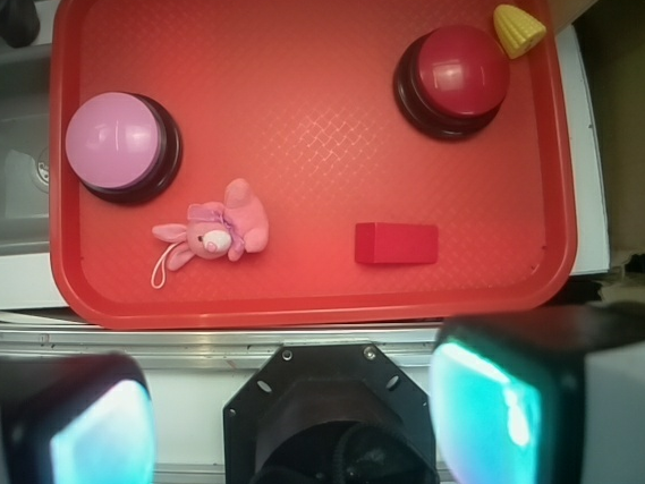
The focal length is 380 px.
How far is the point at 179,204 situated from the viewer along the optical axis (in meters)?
0.28

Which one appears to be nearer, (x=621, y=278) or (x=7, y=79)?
(x=7, y=79)

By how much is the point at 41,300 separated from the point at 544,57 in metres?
0.45

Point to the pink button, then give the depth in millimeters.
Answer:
[118,144], 242 millimeters

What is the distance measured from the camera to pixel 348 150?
29.8 cm

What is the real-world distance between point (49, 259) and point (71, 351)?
7.4 centimetres

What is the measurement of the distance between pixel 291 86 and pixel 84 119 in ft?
0.51

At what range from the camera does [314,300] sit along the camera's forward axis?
284 mm

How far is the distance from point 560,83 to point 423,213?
0.525ft

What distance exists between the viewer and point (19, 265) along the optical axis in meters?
0.27

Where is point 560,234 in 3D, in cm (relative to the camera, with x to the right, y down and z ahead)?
(19.3, -0.6, 30.6)

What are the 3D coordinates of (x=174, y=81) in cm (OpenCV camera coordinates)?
(-11.7, -12.8, 28.5)

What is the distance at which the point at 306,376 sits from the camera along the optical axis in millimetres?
254

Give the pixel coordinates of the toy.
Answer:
(218, 231)

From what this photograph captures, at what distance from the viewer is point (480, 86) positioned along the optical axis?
0.909 feet

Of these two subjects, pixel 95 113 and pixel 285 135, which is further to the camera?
pixel 285 135

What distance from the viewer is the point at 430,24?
12.25 inches

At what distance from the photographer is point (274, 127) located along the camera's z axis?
292 mm
